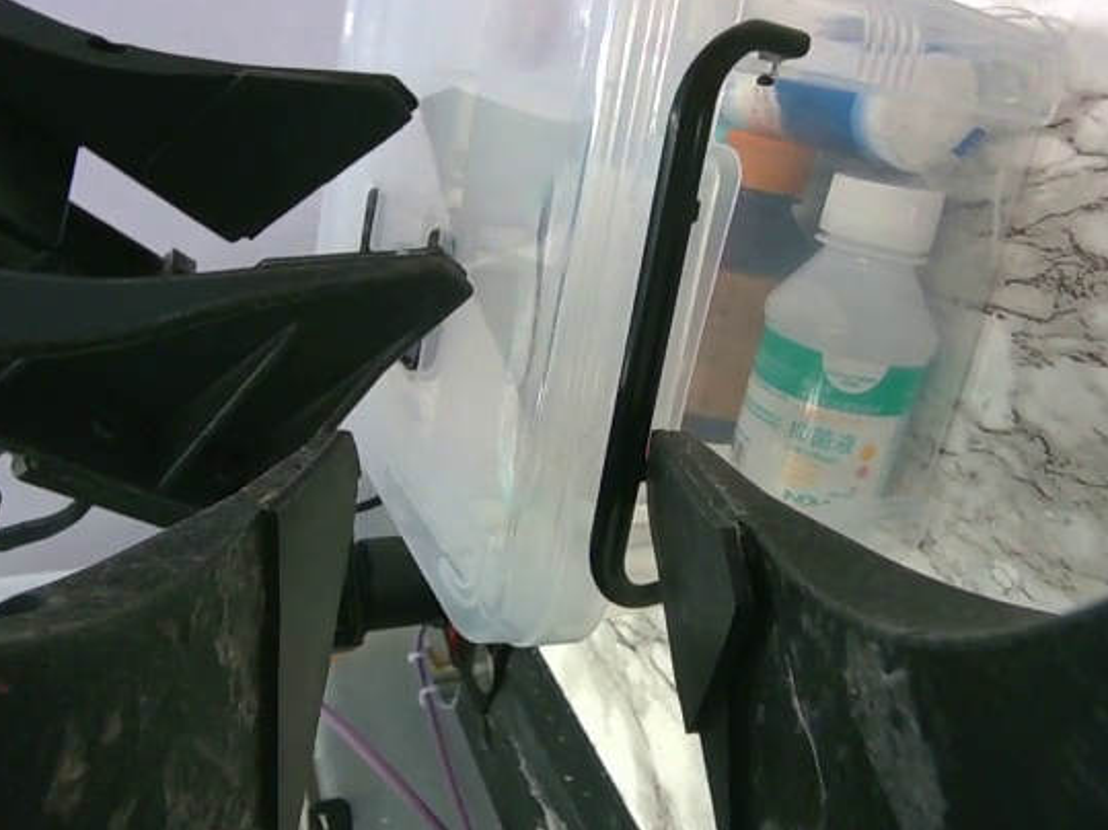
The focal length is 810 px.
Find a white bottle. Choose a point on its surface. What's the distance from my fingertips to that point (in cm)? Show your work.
Where the fingertips would meet: pixel (501, 442), depth ≈ 14.9 cm
White bottle: pixel (847, 348), depth ≈ 20.7 cm
Forward = object depth - fingertip depth = 20.7 - 14.9 = 5.8 cm
Right of the fingertips ≈ 8.6 cm
Down from the fingertips ≈ -1.7 cm
Distance = √(forward² + right² + down²) = √(5.8² + 8.6² + (-1.7)²) = 10.5 cm
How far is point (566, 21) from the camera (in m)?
0.15
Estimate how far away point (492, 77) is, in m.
0.18
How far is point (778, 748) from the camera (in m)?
0.07
